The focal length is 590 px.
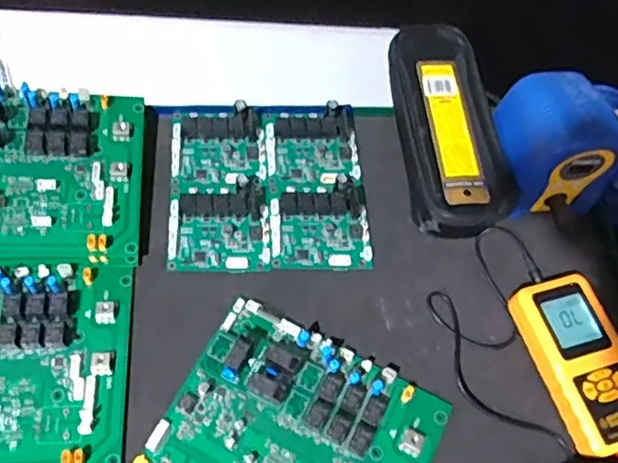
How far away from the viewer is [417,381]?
0.50m

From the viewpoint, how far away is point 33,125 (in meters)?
0.53

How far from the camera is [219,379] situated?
48.2 centimetres

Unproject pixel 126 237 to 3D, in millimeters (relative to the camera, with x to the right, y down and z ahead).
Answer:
(-164, 5, 525)

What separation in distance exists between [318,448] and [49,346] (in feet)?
0.77

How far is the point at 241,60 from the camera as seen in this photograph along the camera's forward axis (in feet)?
3.02

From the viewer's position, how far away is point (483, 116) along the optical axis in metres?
0.60

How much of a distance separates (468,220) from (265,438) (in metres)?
0.26

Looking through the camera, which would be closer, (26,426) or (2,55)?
(26,426)

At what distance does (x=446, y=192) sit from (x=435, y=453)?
227mm

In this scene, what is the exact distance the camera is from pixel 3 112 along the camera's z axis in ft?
1.74

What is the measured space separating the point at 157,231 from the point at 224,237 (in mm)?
62

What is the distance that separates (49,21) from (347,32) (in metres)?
0.44

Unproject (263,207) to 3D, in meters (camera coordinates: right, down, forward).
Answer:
(-0.044, -0.023, 0.565)

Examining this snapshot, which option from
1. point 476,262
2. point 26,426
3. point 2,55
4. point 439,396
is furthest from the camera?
point 2,55

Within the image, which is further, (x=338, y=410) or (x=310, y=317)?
(x=310, y=317)

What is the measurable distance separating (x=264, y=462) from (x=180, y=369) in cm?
10.1

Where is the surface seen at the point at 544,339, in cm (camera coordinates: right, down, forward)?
(19.7, 9.0, 50.9)

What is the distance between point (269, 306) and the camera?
0.52 meters

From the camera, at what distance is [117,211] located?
0.53 m

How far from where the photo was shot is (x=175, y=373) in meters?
0.48

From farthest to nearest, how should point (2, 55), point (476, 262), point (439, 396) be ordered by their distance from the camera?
point (2, 55), point (476, 262), point (439, 396)

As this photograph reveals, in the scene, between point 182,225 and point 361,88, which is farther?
point 361,88
